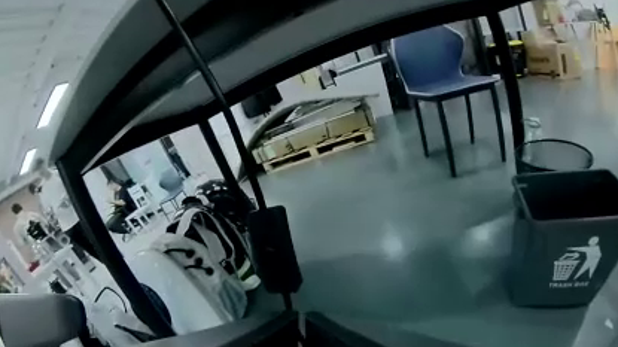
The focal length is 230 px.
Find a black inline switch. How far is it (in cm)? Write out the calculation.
Pixel: (270, 237)
Edges: (252, 256), (292, 246)
Size in pixels = √((292 − 252)² + (256 − 246)²) = 41 px
Real size ≈ 2.7 cm
Depth = focal length × real size / size in pixels = 230 × 2.7 / 41 = 15.1 cm
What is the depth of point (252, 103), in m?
2.858
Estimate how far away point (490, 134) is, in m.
1.179
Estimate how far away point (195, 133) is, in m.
3.281
